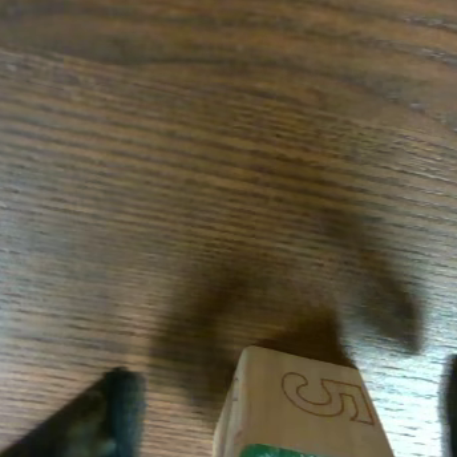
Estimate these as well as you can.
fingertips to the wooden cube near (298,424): 0.018 metres
